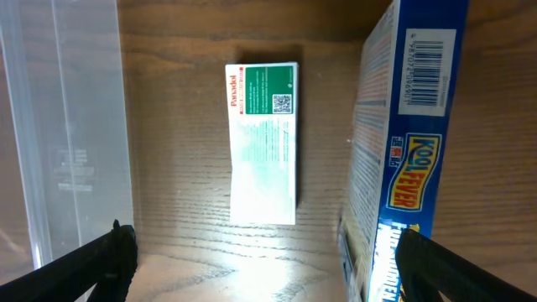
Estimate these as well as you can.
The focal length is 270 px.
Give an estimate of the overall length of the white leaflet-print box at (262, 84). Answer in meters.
0.117 meters
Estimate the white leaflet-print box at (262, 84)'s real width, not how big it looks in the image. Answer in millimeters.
48 millimeters
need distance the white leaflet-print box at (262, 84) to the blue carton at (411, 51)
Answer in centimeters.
10.5 centimeters
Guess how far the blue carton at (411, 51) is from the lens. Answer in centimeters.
10.6 centimeters
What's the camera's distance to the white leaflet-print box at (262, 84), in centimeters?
19.2 centimeters
